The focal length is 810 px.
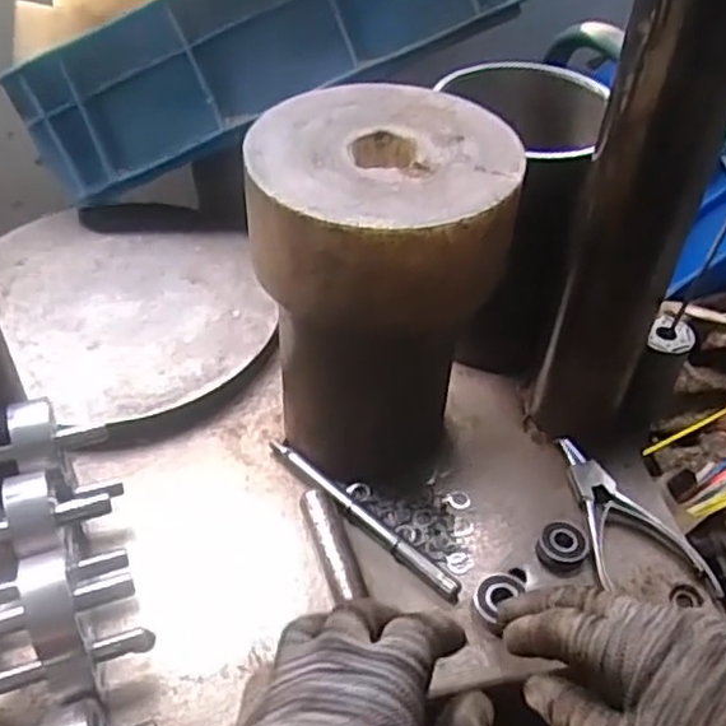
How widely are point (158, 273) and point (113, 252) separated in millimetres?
48

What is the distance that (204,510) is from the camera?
53.0 centimetres

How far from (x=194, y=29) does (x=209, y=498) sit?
37.0 cm

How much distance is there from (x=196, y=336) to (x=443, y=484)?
0.22 m

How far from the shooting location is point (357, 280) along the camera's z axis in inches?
15.87

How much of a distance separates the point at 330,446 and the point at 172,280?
8.67 inches

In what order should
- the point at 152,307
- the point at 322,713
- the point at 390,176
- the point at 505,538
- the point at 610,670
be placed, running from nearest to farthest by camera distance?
the point at 322,713
the point at 610,670
the point at 390,176
the point at 505,538
the point at 152,307

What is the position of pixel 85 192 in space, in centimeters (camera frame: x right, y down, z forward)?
(-23.6, -14.5, 69.1)

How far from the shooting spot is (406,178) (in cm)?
41.2

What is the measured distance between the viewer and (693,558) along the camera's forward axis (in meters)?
0.50

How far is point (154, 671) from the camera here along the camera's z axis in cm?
44.7

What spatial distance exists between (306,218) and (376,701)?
0.22 m

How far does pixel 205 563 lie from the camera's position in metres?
0.50

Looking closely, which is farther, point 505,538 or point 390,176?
point 505,538

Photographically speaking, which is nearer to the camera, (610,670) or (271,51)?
(610,670)

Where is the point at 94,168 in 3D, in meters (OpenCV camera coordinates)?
(-0.226, -0.163, 0.684)

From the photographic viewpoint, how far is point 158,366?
0.59 m

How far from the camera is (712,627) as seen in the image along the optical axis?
0.38 metres

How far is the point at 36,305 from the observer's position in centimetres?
62.8

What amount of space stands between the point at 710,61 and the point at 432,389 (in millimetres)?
247

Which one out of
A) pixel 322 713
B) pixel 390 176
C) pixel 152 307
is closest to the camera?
pixel 322 713

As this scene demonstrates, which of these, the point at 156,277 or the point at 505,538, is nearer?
the point at 505,538

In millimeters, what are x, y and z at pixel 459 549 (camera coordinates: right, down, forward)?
(61, 119, 510)
